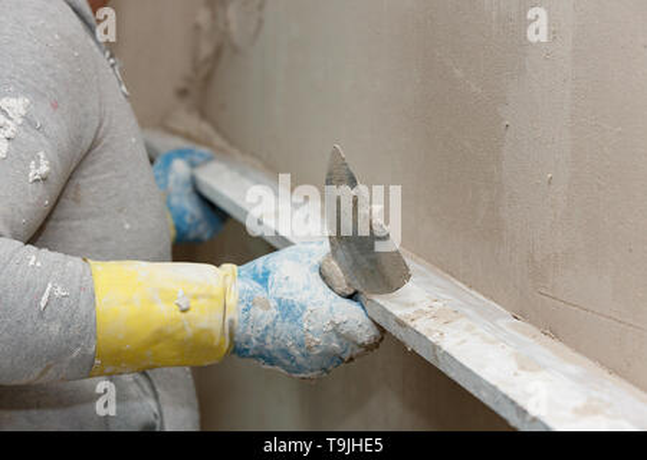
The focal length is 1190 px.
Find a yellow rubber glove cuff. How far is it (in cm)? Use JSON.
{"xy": [163, 315], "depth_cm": 103.8}
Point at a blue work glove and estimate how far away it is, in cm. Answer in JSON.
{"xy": [298, 315], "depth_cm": 105.3}
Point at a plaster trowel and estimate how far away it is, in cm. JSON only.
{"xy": [354, 243], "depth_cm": 99.9}
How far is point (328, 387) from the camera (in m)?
1.41
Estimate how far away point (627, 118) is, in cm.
89.5
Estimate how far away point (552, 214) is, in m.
0.98
